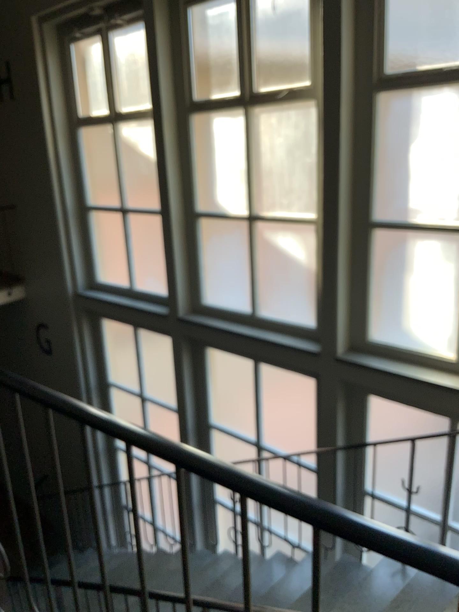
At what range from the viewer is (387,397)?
348cm

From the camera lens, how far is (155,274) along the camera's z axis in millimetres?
4914

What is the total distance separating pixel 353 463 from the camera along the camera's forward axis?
3863mm

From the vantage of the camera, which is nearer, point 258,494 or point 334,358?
point 258,494

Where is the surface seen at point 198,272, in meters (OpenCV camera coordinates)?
(-0.29, -0.29, 4.73)

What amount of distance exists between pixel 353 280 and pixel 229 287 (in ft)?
4.26

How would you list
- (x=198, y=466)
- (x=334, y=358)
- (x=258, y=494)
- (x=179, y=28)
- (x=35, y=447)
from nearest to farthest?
(x=258, y=494) → (x=198, y=466) → (x=35, y=447) → (x=334, y=358) → (x=179, y=28)

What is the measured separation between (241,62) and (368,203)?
4.71 feet

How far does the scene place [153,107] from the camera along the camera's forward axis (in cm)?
434

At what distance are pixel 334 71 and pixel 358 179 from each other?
0.68 metres

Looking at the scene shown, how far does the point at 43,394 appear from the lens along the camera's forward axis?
4.11ft

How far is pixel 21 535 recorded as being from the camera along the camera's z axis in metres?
1.50

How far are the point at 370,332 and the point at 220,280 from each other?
1.48 meters

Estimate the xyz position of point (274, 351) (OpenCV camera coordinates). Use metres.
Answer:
(0.35, 0.37, 4.08)

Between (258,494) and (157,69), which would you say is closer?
(258,494)

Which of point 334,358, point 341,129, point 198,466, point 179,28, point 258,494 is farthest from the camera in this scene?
point 179,28

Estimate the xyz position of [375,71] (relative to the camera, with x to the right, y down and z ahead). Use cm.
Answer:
(88, -142, 317)

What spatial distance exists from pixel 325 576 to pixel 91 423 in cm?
304

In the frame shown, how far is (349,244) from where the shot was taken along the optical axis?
352cm

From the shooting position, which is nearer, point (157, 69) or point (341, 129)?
point (341, 129)

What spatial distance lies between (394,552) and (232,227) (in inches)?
156

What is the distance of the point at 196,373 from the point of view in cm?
493

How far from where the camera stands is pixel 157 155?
4434mm
